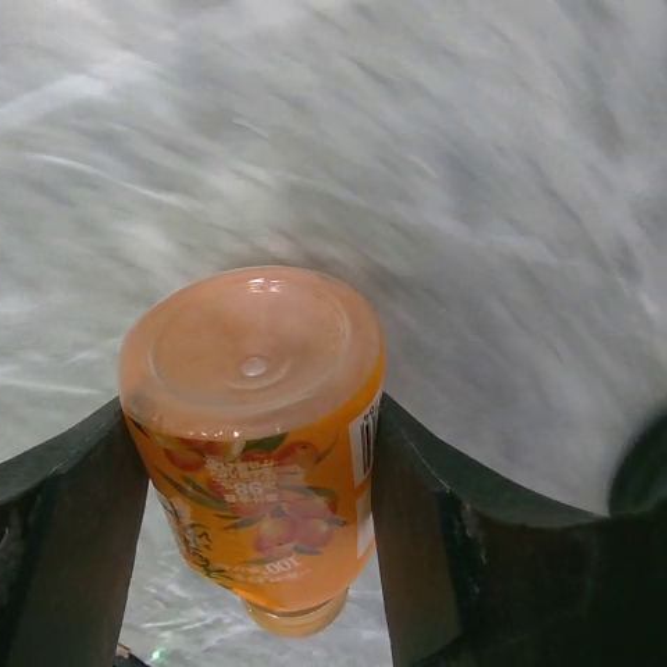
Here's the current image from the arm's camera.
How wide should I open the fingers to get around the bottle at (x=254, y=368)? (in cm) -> I'd estimate 5.4 cm.
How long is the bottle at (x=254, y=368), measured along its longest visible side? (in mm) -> around 85 mm
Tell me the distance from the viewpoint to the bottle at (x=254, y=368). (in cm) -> Somewhere near 12.4 cm.
